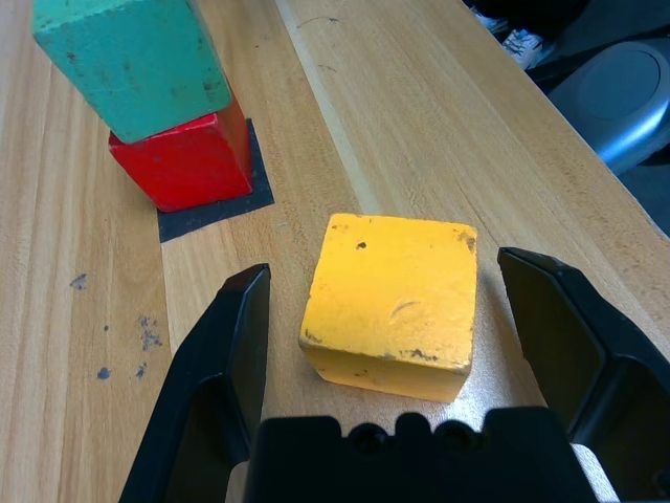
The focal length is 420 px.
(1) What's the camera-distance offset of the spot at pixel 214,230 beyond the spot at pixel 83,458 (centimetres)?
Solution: Around 3.9 centimeters.
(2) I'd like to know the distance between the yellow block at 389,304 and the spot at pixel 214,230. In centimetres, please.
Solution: Around 9.0 centimeters.
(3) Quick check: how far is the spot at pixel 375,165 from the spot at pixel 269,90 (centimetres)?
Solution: Around 7.4 centimeters.
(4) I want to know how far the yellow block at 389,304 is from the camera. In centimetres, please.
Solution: Around 10.2 centimeters.
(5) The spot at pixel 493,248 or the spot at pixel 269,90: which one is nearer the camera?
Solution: The spot at pixel 493,248.
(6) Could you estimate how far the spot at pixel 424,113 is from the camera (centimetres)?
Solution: Around 17.5 centimeters.
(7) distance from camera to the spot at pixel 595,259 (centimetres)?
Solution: Around 13.0 centimeters.
